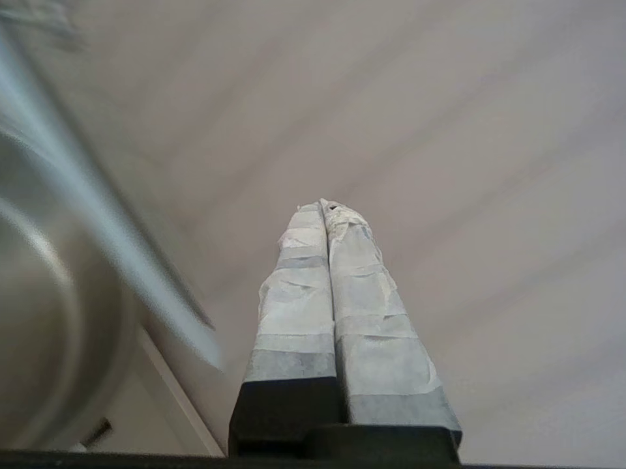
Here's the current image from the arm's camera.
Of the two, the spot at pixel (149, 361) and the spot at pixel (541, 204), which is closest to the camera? Pretty sure it's the spot at pixel (541, 204).
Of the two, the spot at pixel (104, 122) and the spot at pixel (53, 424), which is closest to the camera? Pretty sure it's the spot at pixel (53, 424).
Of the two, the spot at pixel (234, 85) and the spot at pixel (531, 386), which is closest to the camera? Pretty sure it's the spot at pixel (531, 386).
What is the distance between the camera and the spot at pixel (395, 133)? Approximately 355 millimeters.
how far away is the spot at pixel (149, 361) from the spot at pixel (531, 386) Close to 370 millimeters.
